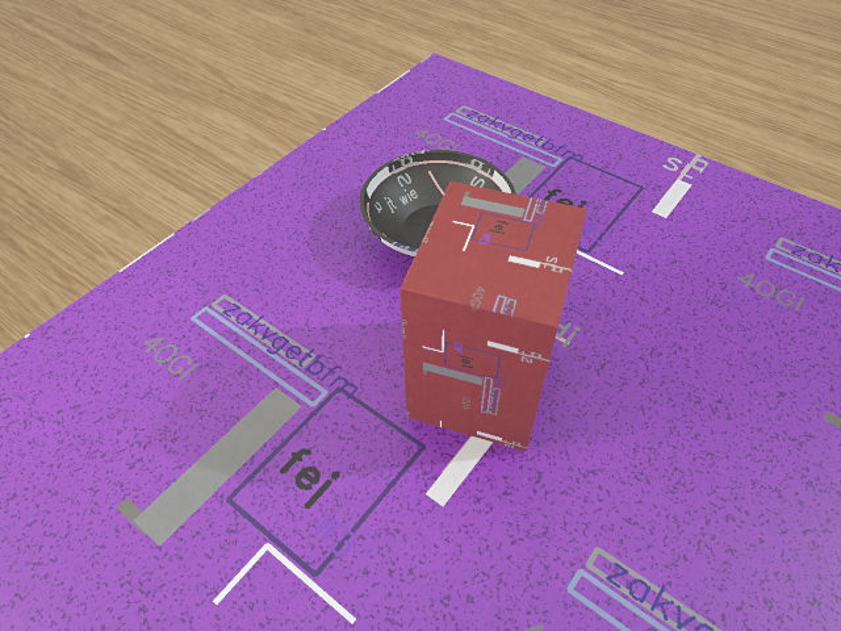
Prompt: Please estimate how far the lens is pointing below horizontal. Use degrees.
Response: 51°

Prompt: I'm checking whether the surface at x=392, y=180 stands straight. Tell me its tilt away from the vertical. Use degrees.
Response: 36°

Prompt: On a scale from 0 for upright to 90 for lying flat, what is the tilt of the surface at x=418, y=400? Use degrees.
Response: 0°

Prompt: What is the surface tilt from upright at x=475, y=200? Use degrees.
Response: 90°

